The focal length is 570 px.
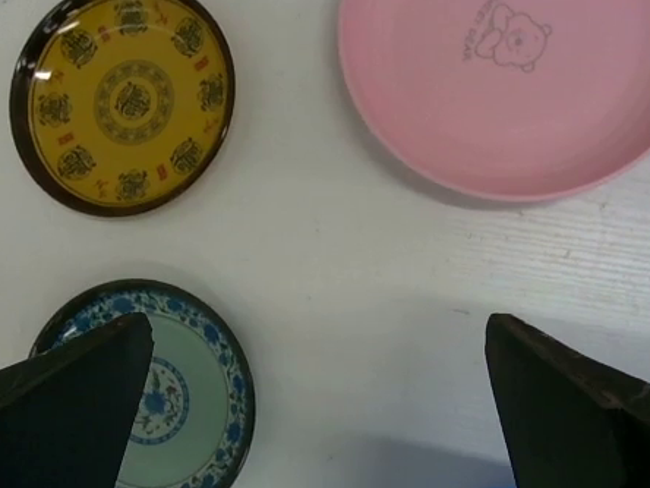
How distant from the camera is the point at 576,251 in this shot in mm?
317

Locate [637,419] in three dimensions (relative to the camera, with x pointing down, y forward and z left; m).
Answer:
(0.024, 0.076, -0.043)

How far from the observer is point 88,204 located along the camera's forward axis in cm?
36.3

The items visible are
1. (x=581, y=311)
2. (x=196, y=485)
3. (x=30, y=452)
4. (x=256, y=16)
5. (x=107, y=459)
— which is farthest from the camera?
(x=256, y=16)

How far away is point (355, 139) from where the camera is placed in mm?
346

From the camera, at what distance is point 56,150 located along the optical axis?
0.375m

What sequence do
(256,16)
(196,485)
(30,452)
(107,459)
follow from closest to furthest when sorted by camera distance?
(30,452) < (107,459) < (196,485) < (256,16)

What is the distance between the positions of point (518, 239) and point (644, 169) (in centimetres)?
8.0

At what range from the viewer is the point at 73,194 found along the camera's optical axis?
36.6 cm

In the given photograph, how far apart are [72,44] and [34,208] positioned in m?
0.109

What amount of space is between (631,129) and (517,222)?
0.081 meters

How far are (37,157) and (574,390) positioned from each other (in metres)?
0.367

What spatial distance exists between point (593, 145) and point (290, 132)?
6.97 inches

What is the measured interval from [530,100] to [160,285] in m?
0.242

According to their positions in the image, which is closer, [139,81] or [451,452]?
[451,452]

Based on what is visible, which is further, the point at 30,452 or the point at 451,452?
the point at 451,452

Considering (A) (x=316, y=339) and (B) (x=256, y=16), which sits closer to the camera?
(A) (x=316, y=339)

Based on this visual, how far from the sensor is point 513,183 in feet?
1.064

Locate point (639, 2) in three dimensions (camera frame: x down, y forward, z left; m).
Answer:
(-0.138, 0.322, -0.180)

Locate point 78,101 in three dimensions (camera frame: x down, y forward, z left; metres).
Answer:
(-0.092, 0.378, 0.159)

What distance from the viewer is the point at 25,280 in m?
0.378

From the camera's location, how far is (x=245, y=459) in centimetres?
32.8

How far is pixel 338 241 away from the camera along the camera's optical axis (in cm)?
34.2
